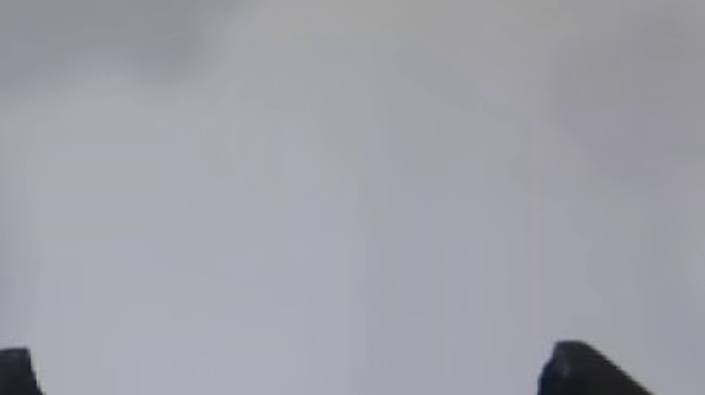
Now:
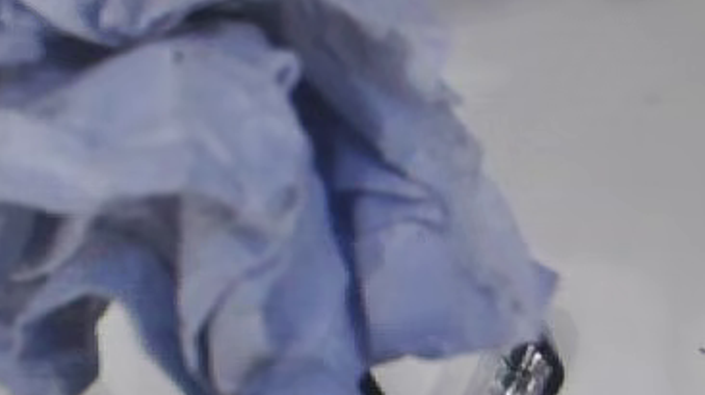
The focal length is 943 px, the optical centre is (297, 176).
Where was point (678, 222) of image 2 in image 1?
out of view
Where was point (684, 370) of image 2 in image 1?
out of view
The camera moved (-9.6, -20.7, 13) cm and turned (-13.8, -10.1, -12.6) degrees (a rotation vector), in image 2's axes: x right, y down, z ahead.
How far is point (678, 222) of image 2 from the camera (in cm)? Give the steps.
In image 1: out of view, so can't triangulate
Depth ≈ 17.6 cm
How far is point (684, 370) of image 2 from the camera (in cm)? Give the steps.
In image 1: out of view, so can't triangulate
Depth ≈ 18.3 cm
